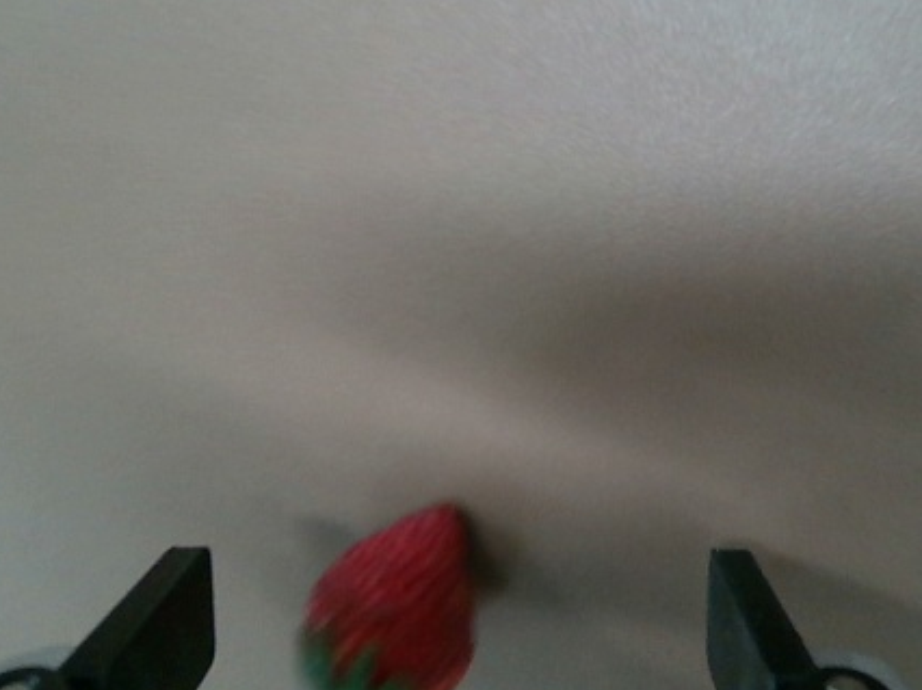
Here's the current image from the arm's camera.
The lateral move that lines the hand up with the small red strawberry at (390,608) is 1 cm left.
